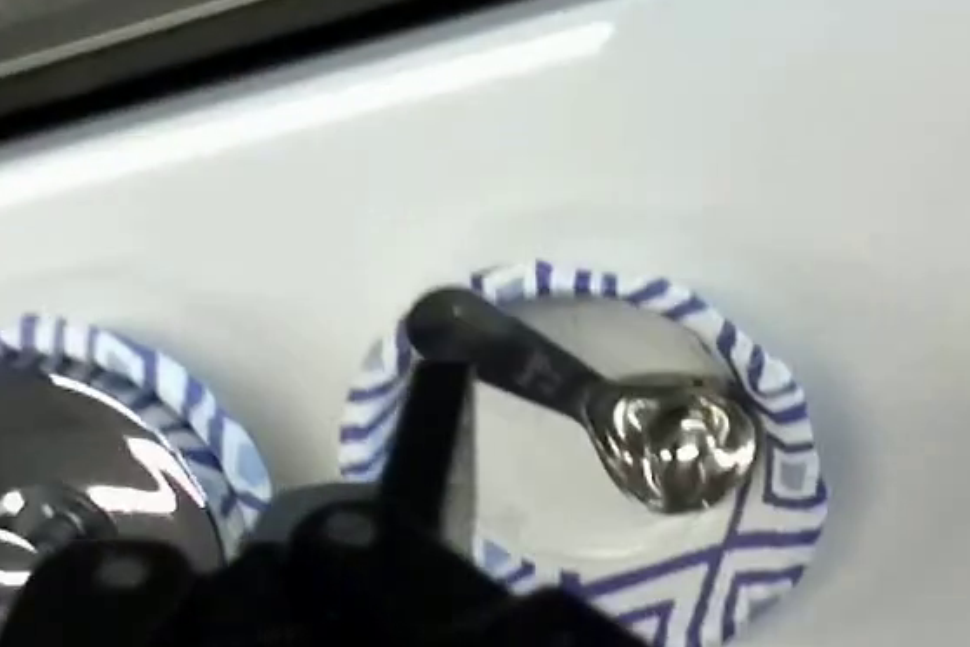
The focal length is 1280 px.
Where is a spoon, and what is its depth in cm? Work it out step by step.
Location: (675, 433)
Opposite edges: (417, 350), (753, 467)
Apparent span = √((753 - 417)² + (467 - 350)²) = 356 px
Real span ≈ 11.0 cm
Depth = focal length × real span / apparent span = 1280 × 11.0 / 356 = 39.6 cm
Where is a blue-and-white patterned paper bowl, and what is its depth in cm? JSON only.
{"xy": [682, 590], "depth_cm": 41.5}
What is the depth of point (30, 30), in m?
0.417
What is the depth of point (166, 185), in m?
0.408
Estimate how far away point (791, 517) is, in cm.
38.9
